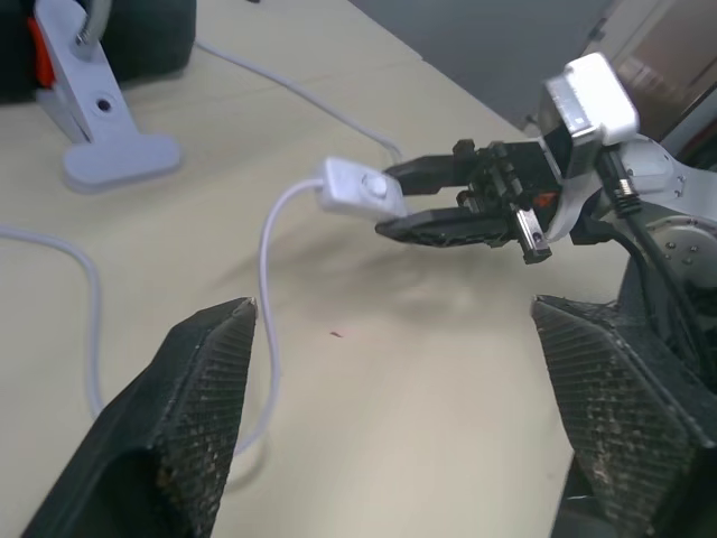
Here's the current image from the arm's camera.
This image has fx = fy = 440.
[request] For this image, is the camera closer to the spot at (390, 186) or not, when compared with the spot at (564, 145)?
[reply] no
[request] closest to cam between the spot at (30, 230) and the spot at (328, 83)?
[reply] The spot at (30, 230) is closer.
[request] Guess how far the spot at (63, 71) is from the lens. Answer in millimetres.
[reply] About 260 mm from the camera.
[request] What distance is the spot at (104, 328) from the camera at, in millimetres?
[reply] Depth: 215 mm.
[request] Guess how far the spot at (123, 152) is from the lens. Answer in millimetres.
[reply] The camera is 282 mm from the spot at (123, 152).
